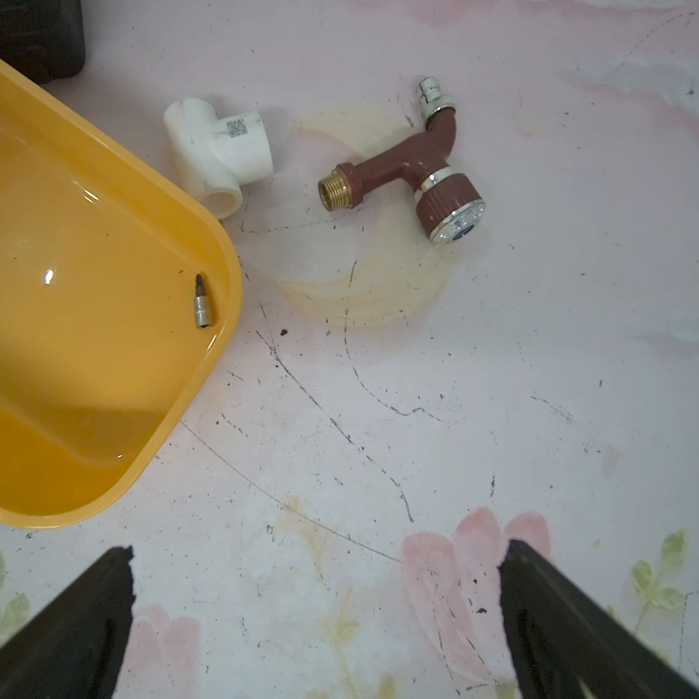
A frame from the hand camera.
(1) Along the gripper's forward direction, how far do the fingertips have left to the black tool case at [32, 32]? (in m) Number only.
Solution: 0.214
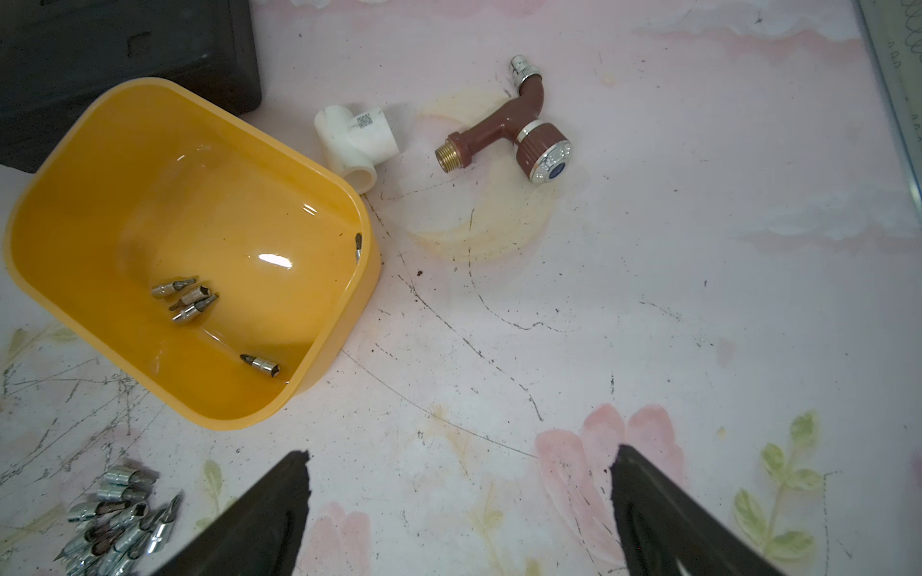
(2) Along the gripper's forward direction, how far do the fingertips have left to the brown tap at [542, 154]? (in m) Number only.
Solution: 0.190
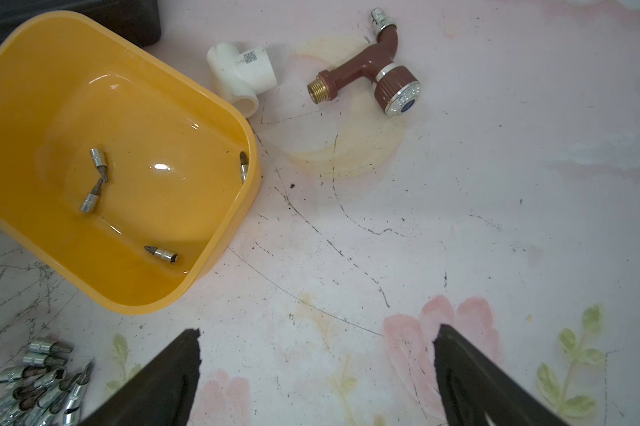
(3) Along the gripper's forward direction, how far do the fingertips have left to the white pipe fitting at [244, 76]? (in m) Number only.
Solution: 0.194
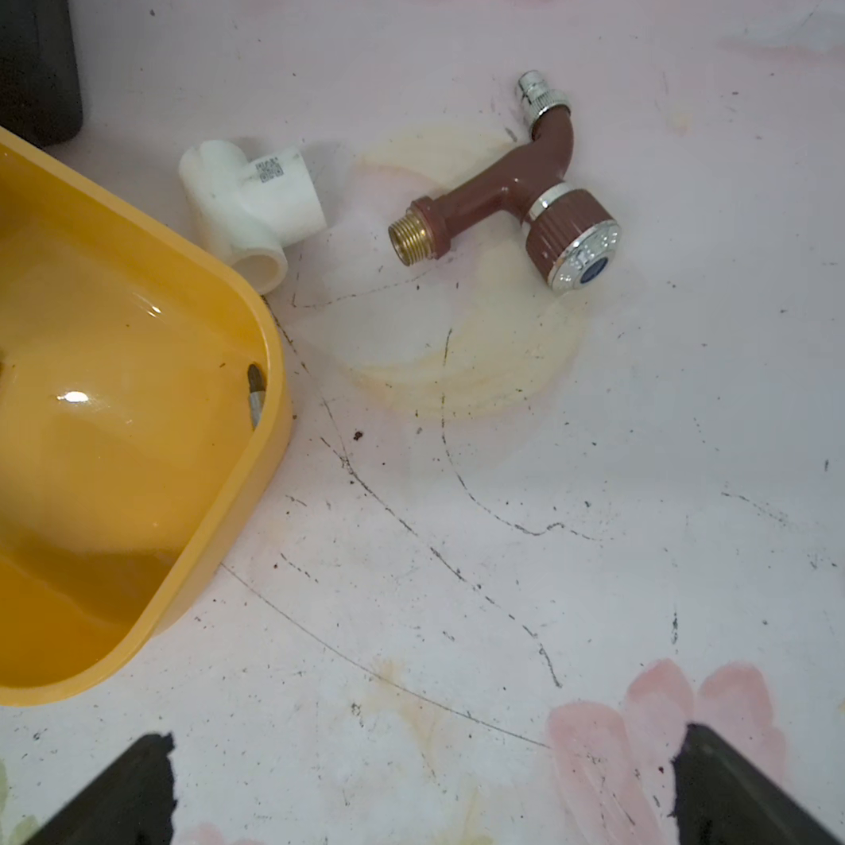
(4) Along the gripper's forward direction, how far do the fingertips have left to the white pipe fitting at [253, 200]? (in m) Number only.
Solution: 0.200
